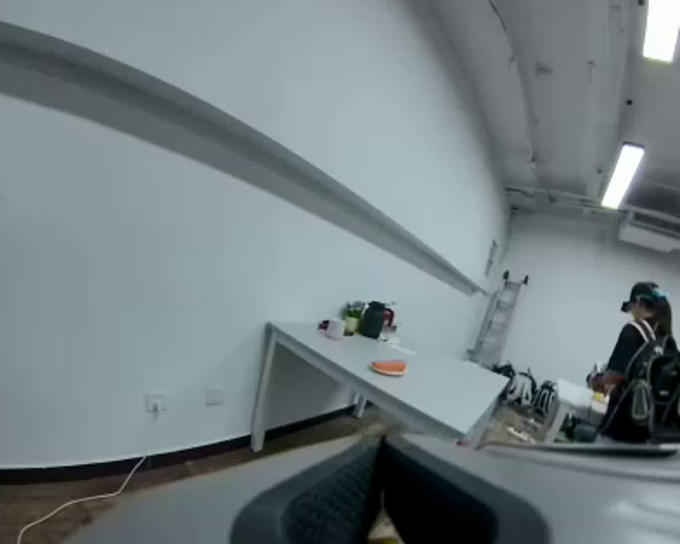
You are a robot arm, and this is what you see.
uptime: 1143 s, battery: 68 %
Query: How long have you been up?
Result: I have been up for 1143 seconds.
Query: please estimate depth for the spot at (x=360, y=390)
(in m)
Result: That's 0.82m.
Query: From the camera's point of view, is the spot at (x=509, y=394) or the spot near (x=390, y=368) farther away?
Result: The spot at (x=509, y=394) is the more distant one.
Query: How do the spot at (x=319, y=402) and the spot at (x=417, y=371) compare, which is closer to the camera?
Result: The spot at (x=417, y=371) is the nearer one.
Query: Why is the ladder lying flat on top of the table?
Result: The ladder isn't on the table; it's standing upright against the wall in the far corner.
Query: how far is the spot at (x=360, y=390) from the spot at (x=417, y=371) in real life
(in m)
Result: It comes to 0.34m.
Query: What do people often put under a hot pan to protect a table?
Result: A trivet
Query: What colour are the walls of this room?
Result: The walls are white.
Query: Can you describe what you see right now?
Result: I see a room with a table holding a few items by a long wall, a ladder in the far corner, and a person with a backpack on the right, with dark gripper fingers at the bottom of my view.
